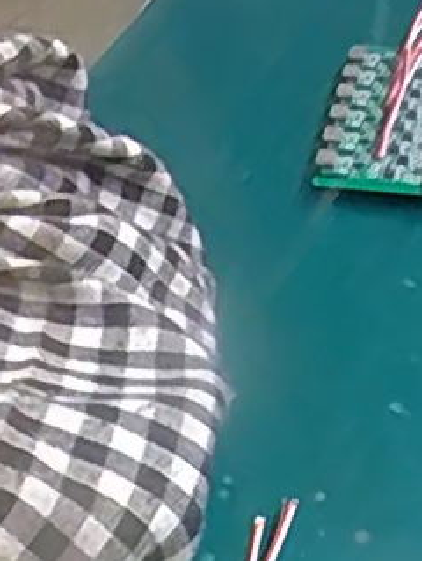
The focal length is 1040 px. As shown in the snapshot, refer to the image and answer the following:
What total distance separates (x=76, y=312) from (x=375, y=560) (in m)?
0.097

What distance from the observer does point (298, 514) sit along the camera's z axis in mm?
266

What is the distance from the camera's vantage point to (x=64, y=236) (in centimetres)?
25.1

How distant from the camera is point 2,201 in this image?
9.86 inches

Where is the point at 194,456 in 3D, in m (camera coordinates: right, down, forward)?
(-0.003, 0.034, 0.202)

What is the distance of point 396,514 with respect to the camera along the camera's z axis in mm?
265

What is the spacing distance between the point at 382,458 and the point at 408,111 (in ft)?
0.557

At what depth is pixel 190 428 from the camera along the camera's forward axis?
20.6 cm

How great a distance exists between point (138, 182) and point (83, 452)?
0.126 meters

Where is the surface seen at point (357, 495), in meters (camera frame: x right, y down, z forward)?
(0.039, 0.057, 0.270)

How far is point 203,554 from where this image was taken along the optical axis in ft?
0.852

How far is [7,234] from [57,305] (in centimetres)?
2.0

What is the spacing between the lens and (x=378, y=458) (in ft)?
0.921

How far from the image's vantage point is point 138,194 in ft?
0.992

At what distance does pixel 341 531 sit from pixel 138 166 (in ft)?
0.380

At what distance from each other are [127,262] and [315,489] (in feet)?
0.254

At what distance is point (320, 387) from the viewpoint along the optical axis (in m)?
0.309

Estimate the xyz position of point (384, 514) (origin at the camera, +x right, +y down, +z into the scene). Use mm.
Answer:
(45, 61, 265)
